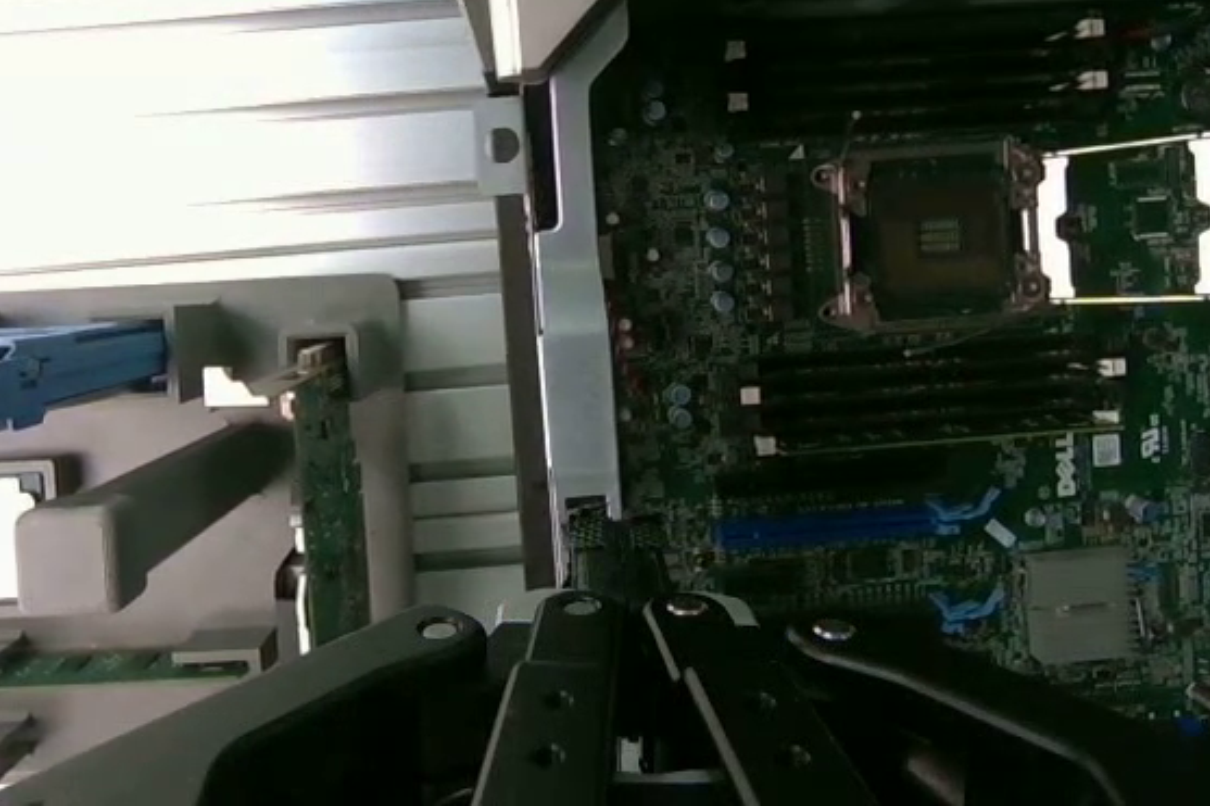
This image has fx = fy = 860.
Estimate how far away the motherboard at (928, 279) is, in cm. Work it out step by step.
Actual span ≈ 25.1 cm
Edges: (928, 18), (928, 622)
Span in pixels = 622 - 18 = 604 px
Depth = focal length · actual span / span in pixels = 860 · 25.1 / 604 = 35.7 cm
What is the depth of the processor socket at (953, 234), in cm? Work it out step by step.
Actual span ≈ 8.1 cm
Edges: (839, 241), (1035, 230)
Span in pixels = √((1035 - 839)² + (241 - 230)²) = 196 px
Depth = focal length · actual span / span in pixels = 860 · 8.1 / 196 = 35.5 cm
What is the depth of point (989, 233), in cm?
35.0
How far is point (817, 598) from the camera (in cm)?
35.7
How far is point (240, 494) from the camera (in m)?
0.343
